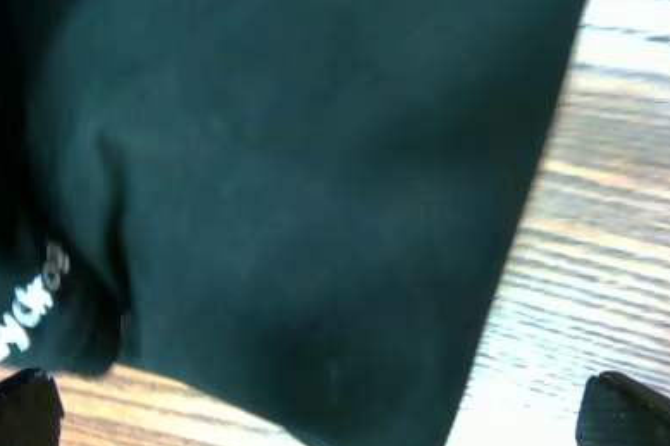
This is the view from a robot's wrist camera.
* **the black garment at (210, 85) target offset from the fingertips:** Left 3.4 cm / up 3.0 cm / forward 10.1 cm.
